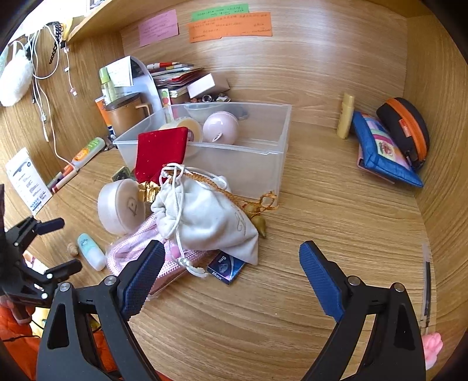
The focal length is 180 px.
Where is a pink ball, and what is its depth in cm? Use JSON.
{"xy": [221, 127], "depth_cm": 27.6}
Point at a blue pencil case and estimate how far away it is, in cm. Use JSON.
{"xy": [380, 149], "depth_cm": 19.6}
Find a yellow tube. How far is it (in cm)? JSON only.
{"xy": [345, 116], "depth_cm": 29.3}
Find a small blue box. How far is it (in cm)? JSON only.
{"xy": [226, 268], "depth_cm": 15.7}
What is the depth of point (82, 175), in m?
0.32
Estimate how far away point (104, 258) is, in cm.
16.3
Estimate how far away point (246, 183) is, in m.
0.21
